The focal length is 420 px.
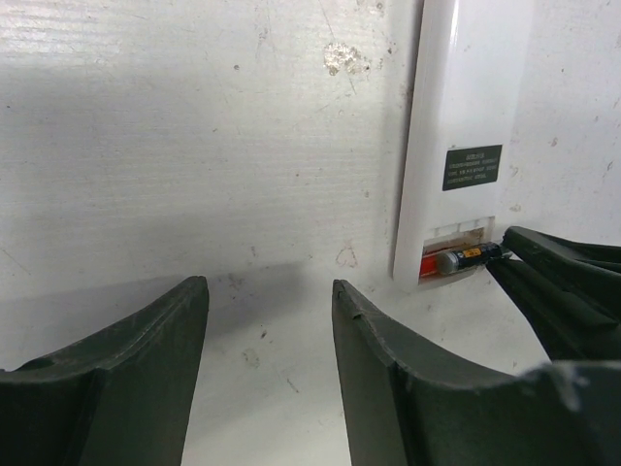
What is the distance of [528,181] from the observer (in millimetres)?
248

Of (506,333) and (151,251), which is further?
(506,333)

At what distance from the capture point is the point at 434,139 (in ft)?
0.562

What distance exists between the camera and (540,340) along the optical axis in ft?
0.584

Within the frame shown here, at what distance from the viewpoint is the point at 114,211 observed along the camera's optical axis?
12.6 cm

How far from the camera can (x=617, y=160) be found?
0.301m

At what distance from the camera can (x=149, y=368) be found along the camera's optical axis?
85 millimetres

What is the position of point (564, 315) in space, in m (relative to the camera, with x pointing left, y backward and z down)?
(-0.101, -0.173, 0.033)

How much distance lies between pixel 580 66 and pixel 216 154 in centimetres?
22.0

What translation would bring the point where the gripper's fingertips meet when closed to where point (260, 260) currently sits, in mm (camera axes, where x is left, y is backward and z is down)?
(4, -13, -8)

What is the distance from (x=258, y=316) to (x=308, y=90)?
0.089 m

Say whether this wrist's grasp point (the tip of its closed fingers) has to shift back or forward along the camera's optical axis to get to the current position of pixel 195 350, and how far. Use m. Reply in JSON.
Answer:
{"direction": "back", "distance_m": 0.021}

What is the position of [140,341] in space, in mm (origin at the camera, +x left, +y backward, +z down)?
(36, -85, 23)

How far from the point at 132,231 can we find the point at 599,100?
0.917 ft

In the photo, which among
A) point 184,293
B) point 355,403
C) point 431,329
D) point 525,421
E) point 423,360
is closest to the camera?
point 525,421

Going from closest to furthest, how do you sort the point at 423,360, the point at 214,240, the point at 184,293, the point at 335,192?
the point at 423,360, the point at 184,293, the point at 214,240, the point at 335,192

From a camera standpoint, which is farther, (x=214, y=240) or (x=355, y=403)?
(x=214, y=240)

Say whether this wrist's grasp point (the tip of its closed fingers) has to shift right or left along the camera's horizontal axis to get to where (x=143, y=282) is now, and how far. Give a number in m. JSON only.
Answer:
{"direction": "left", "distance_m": 0.041}

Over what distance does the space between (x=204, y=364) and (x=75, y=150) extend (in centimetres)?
9.1

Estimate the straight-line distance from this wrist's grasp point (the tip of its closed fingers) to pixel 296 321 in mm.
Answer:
38

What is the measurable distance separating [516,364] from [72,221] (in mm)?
305

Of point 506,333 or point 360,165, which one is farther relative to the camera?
point 506,333

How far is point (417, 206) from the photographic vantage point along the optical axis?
18.2cm

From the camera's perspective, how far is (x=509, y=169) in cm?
23.4

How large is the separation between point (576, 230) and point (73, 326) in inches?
12.24

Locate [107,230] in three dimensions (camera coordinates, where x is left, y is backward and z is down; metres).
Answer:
(0.063, -0.126, -0.001)

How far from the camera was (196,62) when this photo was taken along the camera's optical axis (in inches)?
5.03
